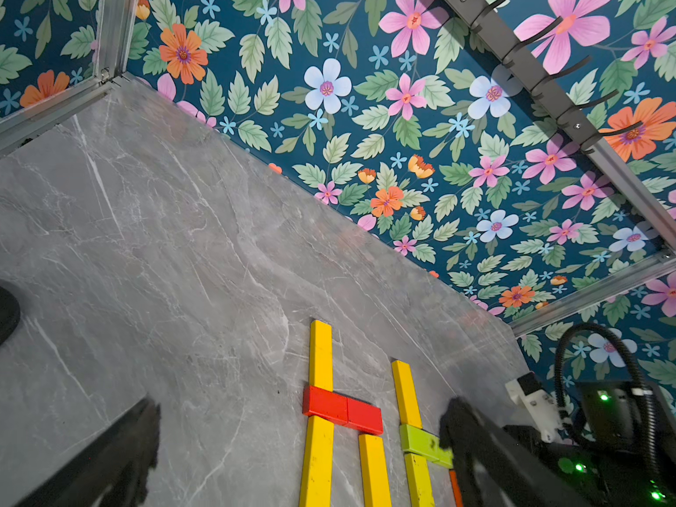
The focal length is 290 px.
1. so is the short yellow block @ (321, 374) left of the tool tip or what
No
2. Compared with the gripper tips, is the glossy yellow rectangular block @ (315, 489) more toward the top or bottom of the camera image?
Bottom
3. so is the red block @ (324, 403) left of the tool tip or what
No
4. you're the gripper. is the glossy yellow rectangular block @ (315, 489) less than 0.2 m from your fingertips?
No
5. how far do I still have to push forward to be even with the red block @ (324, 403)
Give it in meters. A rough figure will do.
0.18 m
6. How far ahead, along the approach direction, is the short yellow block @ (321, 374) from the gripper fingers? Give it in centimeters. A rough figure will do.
21 cm
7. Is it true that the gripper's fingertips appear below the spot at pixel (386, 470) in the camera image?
No
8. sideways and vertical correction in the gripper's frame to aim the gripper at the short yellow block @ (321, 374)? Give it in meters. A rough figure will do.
0.02 m to the right, 0.23 m down
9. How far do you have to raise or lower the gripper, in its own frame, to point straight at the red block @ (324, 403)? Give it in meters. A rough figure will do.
0.24 m down
